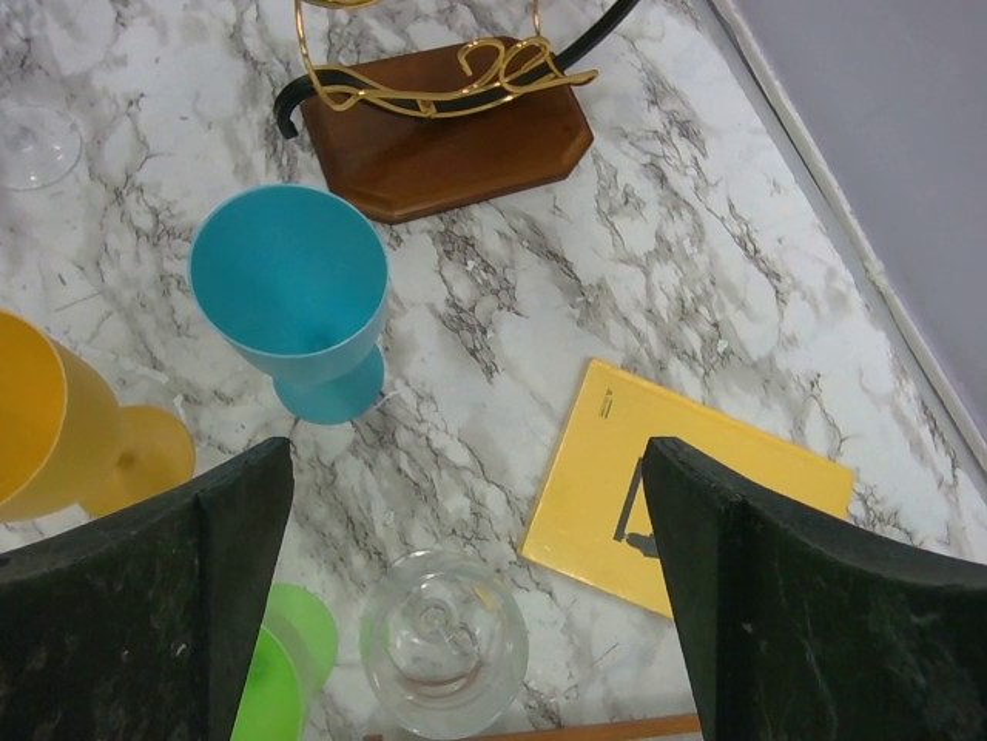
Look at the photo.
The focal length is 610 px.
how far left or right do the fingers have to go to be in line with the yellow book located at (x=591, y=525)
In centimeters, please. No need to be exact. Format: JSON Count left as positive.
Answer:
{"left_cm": -7}
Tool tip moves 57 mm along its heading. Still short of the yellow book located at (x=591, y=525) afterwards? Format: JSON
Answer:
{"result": true}
